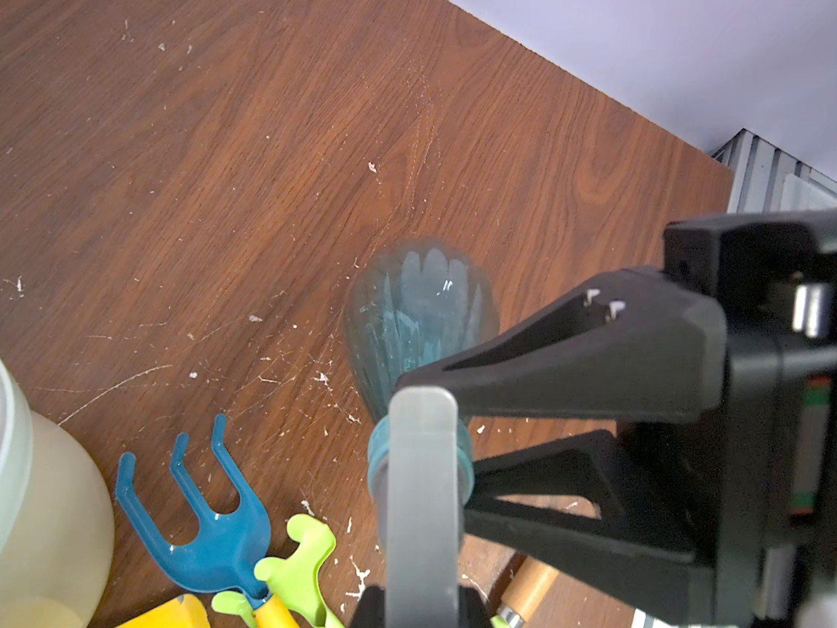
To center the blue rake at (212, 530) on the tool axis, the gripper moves 127 mm left and 115 mm down.
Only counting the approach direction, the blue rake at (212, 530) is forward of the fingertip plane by 120 mm.
